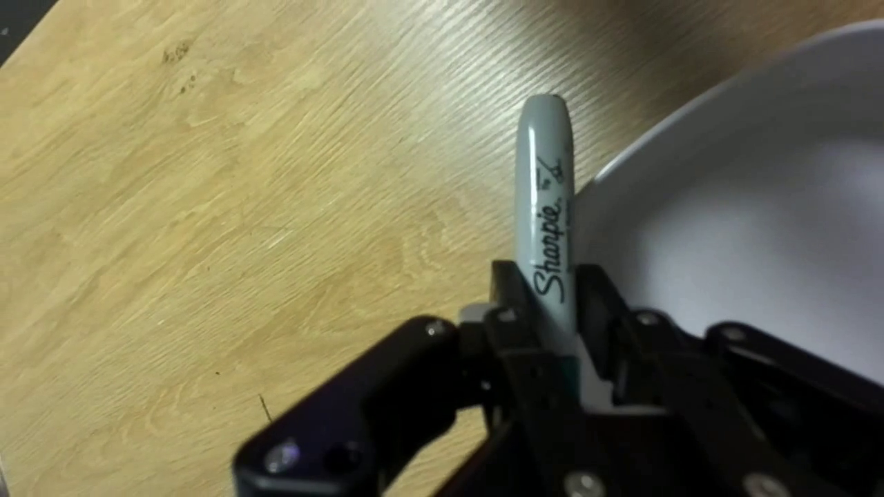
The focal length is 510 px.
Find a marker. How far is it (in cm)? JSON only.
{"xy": [544, 140], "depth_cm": 16.3}
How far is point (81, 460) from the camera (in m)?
0.412
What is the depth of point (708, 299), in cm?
23.1
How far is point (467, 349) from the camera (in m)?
0.122
